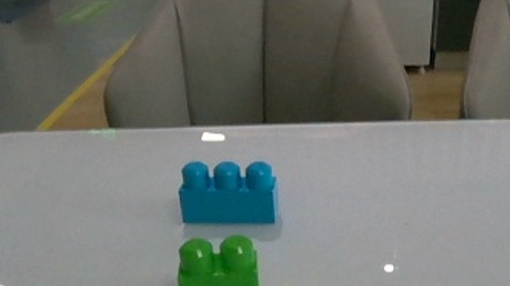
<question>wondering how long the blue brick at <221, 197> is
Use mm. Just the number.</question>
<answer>96</answer>
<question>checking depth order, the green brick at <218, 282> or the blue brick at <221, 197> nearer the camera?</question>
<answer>green brick</answer>
